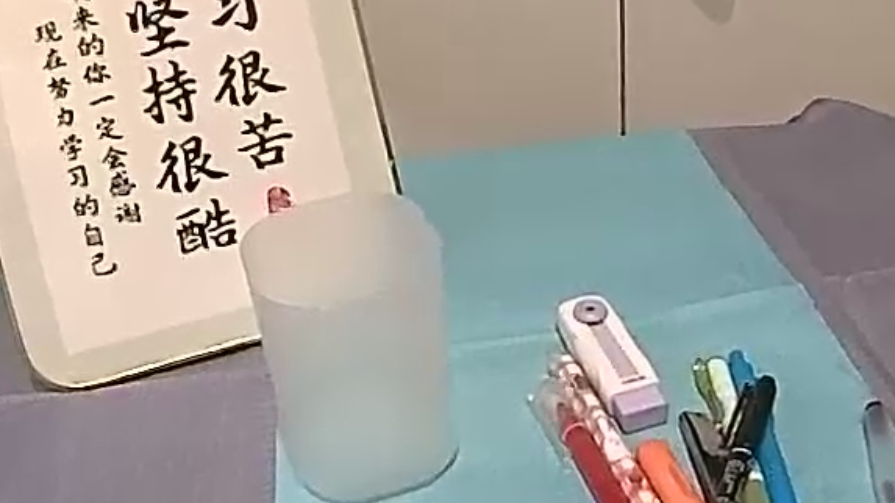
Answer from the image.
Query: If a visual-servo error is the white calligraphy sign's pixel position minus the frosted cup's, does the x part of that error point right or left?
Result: left
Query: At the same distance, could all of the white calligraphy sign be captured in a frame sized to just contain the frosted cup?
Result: no
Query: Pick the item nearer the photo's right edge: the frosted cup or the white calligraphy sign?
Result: the frosted cup
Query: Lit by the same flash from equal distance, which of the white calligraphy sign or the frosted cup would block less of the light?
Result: the frosted cup
